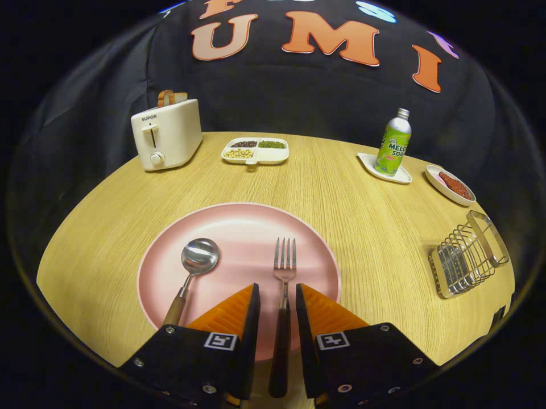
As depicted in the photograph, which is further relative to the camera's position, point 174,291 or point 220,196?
point 220,196

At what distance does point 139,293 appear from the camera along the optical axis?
129mm

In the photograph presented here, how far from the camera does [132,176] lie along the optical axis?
37.6 centimetres

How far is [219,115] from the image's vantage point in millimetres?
681

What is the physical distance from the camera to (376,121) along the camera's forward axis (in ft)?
1.876

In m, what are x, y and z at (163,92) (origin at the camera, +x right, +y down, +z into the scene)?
(-0.272, -0.321, 0.317)

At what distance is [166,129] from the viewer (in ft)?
1.015

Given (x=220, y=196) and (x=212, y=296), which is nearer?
(x=212, y=296)

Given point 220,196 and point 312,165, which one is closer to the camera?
point 220,196

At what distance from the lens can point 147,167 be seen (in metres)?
0.360

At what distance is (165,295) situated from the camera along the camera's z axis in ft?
0.499

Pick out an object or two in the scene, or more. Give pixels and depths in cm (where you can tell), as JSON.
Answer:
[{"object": "plate", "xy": [239, 227], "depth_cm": 24.2}, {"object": "fork", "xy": [284, 307]}]

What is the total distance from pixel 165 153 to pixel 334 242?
0.384 metres

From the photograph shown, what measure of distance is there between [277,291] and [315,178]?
0.888ft

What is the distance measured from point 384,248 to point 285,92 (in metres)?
0.658

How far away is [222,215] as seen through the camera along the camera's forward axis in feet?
0.804

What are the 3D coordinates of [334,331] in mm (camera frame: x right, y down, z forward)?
(32, 76, 72)

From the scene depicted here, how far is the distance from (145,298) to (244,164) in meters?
0.357
